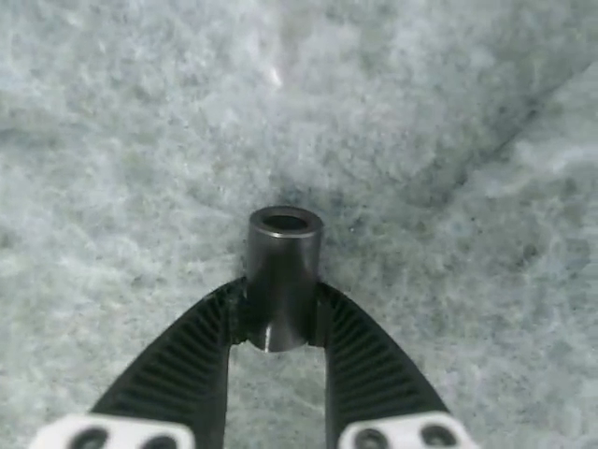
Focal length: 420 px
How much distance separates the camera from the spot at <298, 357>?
13.1cm, roughly.
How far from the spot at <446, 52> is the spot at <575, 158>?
Approximately 4.6cm.
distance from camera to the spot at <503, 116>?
It's roughly 11.2cm from the lens.
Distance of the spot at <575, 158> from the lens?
Close to 11.5cm.
